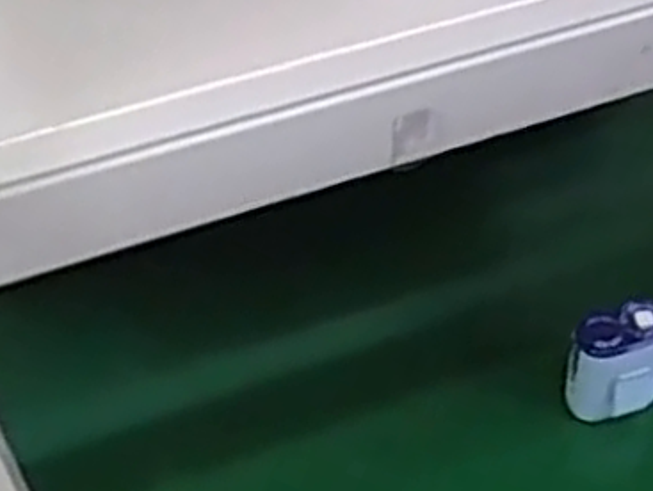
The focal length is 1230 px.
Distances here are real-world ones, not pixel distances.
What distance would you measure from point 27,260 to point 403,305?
0.550 metres

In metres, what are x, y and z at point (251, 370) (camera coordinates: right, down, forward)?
(-0.055, 0.094, 0.930)

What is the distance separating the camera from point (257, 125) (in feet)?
1.442

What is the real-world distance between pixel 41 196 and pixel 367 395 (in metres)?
0.527

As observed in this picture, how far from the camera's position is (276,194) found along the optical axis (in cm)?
46.8

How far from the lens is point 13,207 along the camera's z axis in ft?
1.406

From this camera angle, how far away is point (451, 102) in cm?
46.1

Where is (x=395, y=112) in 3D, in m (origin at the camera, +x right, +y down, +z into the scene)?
(0.026, -0.049, 0.455)

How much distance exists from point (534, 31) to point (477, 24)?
2.5cm

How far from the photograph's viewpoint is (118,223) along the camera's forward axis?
17.72 inches

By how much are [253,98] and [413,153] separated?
0.073 metres

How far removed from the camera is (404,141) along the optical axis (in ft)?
1.535

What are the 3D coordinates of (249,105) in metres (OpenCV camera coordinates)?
(-0.026, -0.048, 0.434)

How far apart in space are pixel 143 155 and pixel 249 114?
1.54 inches

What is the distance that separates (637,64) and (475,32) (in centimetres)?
8.1

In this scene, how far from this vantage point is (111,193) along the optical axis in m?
0.439

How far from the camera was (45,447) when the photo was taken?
88.3 cm

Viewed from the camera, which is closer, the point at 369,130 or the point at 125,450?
the point at 369,130

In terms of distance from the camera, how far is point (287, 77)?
43.1 cm
